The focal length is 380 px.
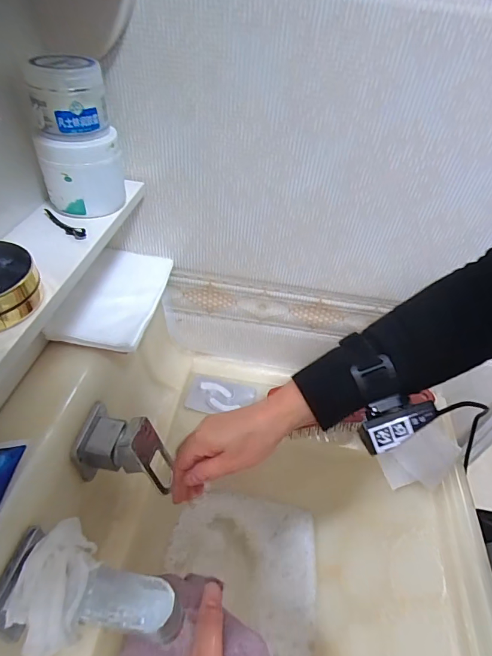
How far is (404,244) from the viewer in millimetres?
436

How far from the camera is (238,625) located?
1.155 ft

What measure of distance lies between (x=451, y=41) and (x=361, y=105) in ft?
0.257

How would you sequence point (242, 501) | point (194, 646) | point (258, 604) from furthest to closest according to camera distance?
point (242, 501) > point (258, 604) > point (194, 646)

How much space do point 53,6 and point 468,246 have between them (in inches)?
17.60

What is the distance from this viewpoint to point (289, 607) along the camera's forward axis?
0.497 metres

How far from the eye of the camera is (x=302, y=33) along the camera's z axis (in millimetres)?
317

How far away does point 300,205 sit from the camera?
0.417m

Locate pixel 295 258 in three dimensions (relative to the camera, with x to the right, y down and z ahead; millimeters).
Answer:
(61, -85, 467)

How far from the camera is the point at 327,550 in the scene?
1.726ft

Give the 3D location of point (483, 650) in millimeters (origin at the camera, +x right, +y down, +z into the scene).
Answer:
(232, 315, 373)

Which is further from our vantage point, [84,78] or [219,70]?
[219,70]

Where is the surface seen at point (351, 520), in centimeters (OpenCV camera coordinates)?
(14.6, 26.6, 52.7)

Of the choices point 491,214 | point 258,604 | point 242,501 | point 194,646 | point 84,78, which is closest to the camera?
point 84,78

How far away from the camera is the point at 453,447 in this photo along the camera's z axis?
1.719 ft

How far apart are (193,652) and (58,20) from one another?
536mm

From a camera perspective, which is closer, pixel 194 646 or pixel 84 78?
pixel 84 78

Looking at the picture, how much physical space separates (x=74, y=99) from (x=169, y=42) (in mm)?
104

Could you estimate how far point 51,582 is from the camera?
277 mm

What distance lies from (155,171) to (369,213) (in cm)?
23.7

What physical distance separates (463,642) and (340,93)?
0.547m

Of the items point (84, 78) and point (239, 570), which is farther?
point (239, 570)

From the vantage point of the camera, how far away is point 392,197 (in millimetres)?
402
